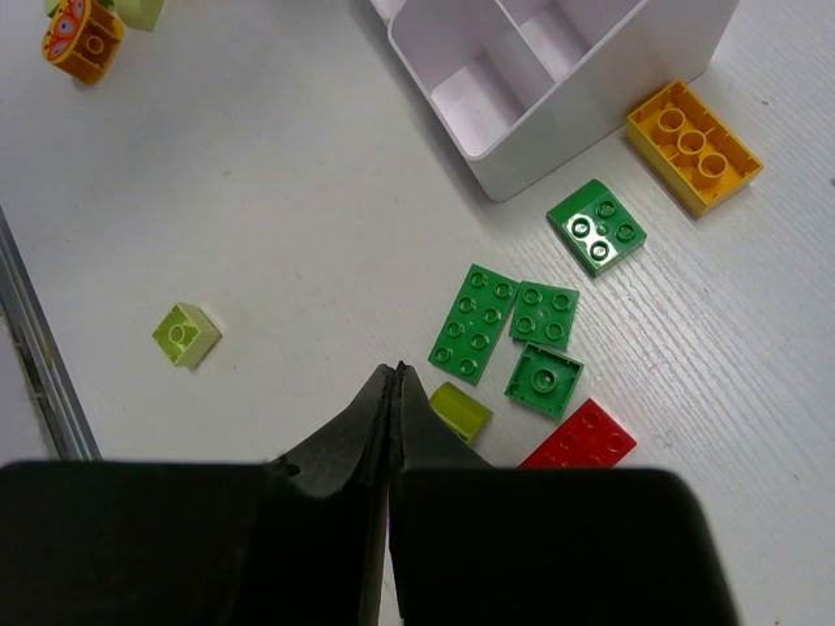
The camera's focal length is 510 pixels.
How far away along the pointing direction is the red lego from the gripper fingertips?
4 cm
Say whether the arm needs to shift left or right to align with the red lego.
right
